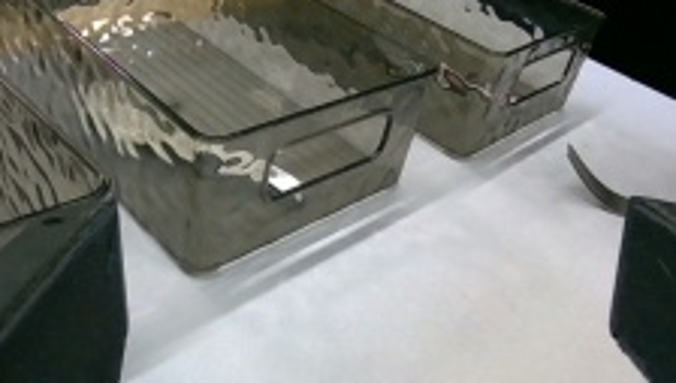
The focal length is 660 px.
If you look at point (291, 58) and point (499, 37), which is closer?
point (291, 58)

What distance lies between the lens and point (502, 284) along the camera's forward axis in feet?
1.11

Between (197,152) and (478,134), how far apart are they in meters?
0.22

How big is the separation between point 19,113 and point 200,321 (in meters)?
0.11

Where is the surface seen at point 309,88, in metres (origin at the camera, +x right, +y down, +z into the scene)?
(-0.019, -0.067, 0.427)

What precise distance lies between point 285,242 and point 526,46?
0.19 meters

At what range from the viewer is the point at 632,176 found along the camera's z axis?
0.46 meters

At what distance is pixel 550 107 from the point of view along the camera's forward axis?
0.49 m

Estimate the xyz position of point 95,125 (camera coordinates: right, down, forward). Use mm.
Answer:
(-120, -33, 319)

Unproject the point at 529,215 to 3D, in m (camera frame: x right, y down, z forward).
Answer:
(0.114, 0.014, 0.394)

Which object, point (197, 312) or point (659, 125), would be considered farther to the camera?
point (659, 125)

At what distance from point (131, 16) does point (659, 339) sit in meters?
0.47

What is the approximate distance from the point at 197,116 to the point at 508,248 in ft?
0.66

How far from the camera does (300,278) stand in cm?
31.3

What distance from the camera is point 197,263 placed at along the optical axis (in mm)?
296

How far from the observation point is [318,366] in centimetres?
27.5

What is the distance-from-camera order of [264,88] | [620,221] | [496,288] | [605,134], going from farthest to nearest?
[605,134] → [264,88] → [620,221] → [496,288]

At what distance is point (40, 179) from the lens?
26.3cm

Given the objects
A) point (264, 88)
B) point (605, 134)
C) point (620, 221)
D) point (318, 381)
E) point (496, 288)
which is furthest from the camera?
point (605, 134)

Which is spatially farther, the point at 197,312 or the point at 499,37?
the point at 499,37

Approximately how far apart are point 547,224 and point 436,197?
68 millimetres

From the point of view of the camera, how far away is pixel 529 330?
1.039 feet

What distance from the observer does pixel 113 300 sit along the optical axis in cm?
9.5
